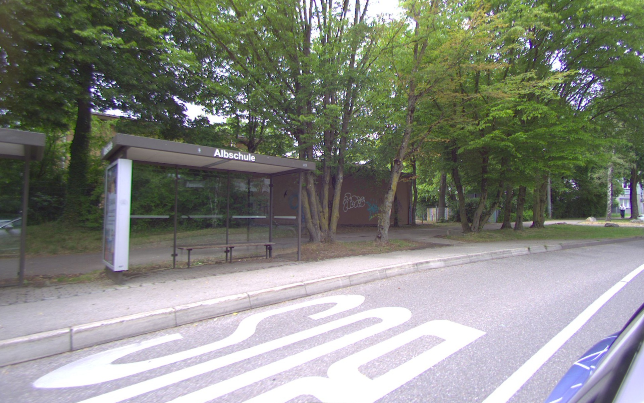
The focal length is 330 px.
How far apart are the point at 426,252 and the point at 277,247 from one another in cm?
442

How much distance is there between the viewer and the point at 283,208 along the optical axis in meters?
19.2

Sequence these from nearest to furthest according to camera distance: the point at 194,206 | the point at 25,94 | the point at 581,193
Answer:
1. the point at 25,94
2. the point at 194,206
3. the point at 581,193

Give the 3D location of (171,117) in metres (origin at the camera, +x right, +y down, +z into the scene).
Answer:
(-5.47, -2.86, 12.41)

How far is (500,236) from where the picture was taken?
47.9 feet

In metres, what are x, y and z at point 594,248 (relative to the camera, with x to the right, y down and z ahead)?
(8.92, 1.58, 10.72)

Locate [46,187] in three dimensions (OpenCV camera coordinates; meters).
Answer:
(-11.98, -0.43, 14.72)

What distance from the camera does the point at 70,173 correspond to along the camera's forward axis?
39.7 ft

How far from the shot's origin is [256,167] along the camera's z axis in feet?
28.0

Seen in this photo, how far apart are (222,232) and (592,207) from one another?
45708 millimetres

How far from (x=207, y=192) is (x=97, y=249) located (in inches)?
184

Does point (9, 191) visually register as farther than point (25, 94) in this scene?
Yes

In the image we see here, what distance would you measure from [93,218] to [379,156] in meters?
12.4

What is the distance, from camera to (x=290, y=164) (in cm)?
770

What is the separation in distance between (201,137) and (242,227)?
4.24 meters

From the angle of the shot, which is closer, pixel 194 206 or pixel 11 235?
pixel 11 235

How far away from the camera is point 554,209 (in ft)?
117

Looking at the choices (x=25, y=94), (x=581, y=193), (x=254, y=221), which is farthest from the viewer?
(x=581, y=193)

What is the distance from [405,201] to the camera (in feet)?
82.1

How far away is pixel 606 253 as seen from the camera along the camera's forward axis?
970 cm

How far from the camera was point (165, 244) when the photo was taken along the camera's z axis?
11.3m

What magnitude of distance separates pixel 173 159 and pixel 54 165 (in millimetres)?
10907

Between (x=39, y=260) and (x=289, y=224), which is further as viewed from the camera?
(x=289, y=224)
